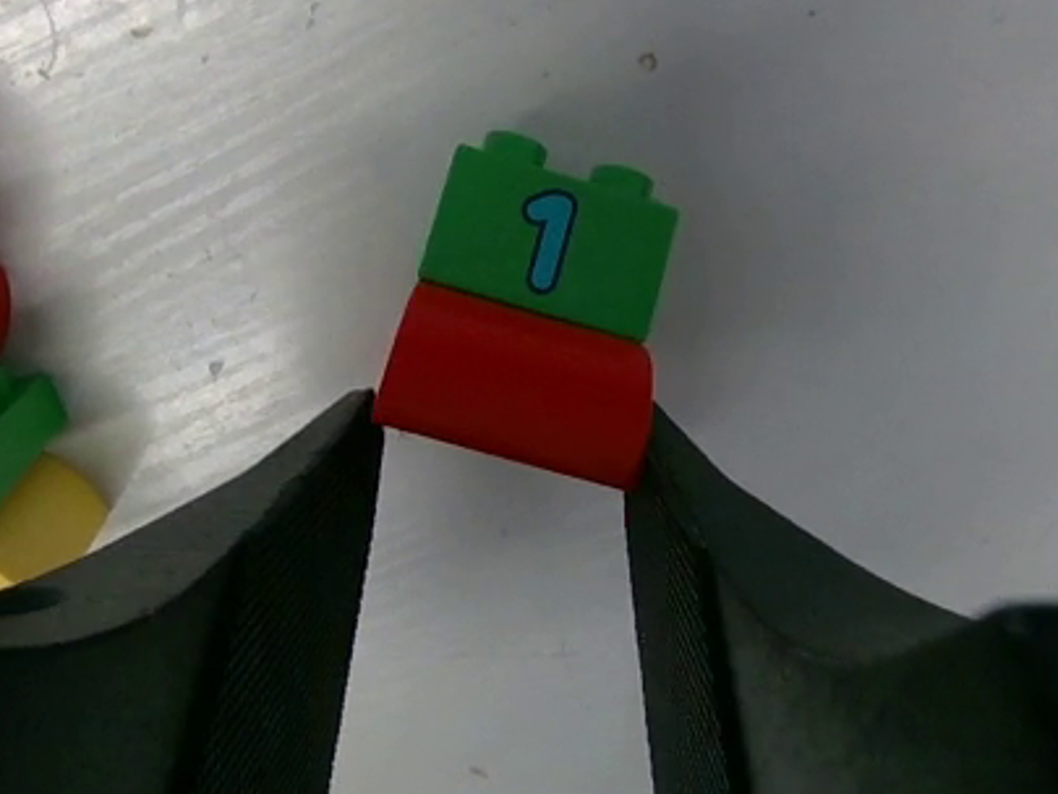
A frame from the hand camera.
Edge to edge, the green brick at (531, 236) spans 0.7 inches.
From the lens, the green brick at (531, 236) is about 5.2 inches away.
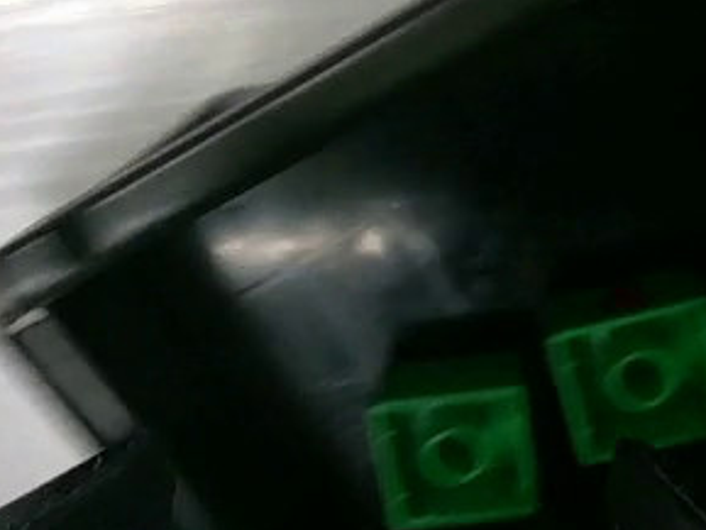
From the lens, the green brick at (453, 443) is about 8.1 inches away.
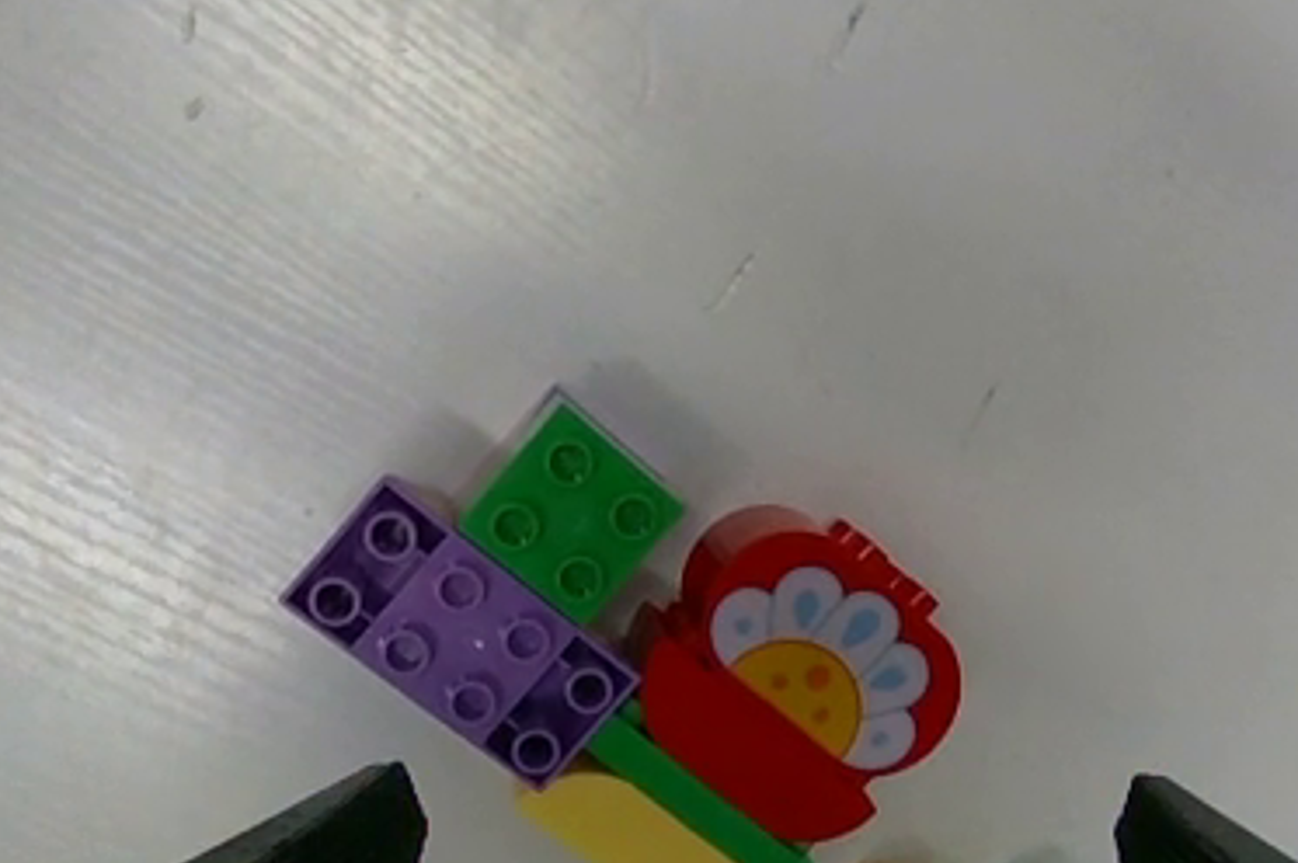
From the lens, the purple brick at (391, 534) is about 10.2 inches away.
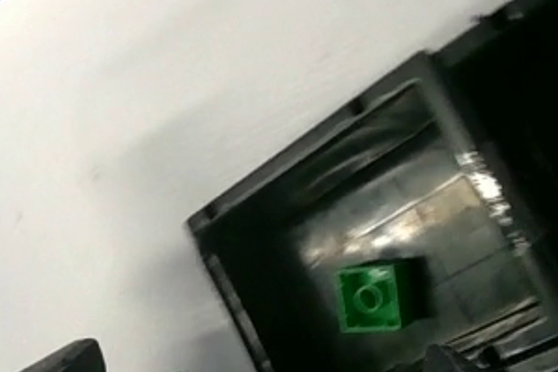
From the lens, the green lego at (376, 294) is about 14.5 inches away.
